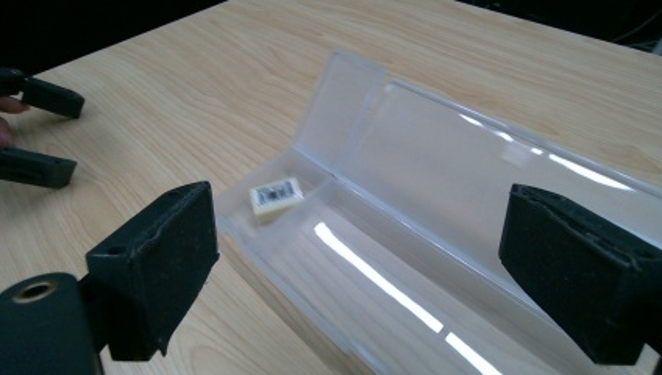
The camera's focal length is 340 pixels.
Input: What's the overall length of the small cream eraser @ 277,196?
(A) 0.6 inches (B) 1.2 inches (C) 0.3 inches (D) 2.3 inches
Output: (B)
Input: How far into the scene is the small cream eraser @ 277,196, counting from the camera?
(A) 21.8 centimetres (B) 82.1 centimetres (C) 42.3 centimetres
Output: (A)
